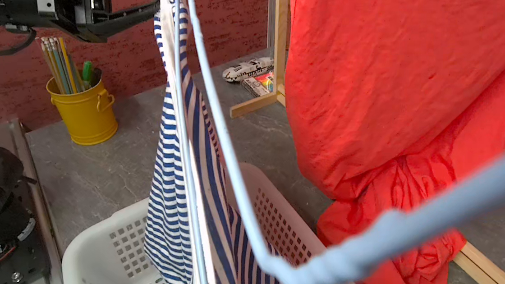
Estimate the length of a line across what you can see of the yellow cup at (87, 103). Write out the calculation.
Actual span ≈ 9.8 cm
Opposite edges: (61, 118), (108, 93)
Span in pixels = sqrt((108 - 61)^2 + (118 - 93)^2) = 53 px
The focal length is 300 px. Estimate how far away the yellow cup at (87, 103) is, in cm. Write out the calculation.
Distance = focal length * actual span / span in pixels = 300 * 9.8 / 53 = 55.5 cm
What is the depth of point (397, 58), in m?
0.344
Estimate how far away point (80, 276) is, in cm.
34.2
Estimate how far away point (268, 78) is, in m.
0.815
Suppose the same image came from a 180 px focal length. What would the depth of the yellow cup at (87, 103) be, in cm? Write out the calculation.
Distance = focal length * actual span / span in pixels = 180 * 9.8 / 53 = 33.3 cm
